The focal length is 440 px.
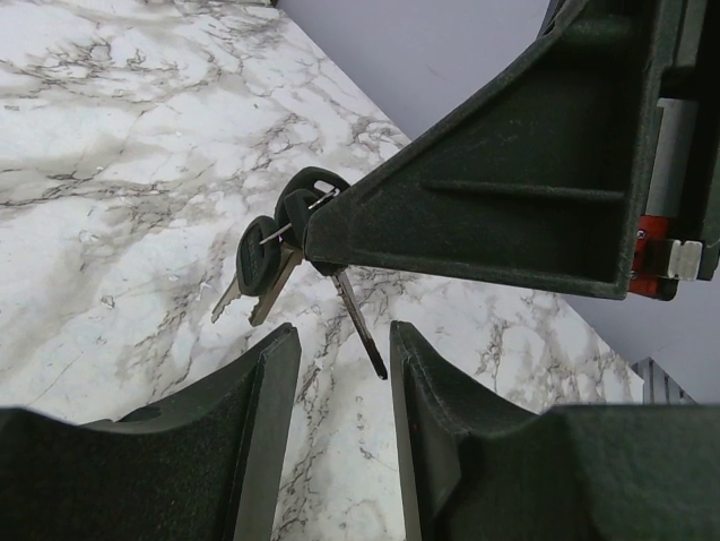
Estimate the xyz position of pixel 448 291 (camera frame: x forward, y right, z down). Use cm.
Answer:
(44.1, 8.8, 2.1)

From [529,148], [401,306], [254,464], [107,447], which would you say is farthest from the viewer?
[401,306]

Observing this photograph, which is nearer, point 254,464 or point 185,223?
point 254,464

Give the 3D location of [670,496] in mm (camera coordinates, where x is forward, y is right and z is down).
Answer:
(29, 21, 15)

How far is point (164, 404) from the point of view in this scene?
0.264ft

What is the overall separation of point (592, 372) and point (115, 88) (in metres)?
0.56

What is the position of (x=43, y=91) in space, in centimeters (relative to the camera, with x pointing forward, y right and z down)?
(30.8, -22.0, -12.4)

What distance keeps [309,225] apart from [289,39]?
21.52 inches

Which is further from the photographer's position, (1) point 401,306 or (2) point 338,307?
(1) point 401,306

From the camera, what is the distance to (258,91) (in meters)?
0.46

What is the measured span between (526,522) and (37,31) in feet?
1.47

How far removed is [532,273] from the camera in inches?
4.38

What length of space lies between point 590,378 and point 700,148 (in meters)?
0.46

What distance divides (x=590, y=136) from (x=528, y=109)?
1.7 centimetres

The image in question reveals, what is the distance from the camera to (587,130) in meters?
0.11

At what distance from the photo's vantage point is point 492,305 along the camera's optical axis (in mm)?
472

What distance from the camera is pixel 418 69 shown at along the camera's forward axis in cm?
60.4

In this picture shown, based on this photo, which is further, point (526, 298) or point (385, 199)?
point (526, 298)

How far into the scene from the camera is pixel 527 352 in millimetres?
456

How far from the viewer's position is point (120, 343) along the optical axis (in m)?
0.24

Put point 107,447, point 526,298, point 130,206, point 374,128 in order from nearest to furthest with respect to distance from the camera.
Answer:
1. point 107,447
2. point 130,206
3. point 526,298
4. point 374,128

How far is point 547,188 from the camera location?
0.356 feet

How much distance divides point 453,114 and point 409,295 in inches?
11.55
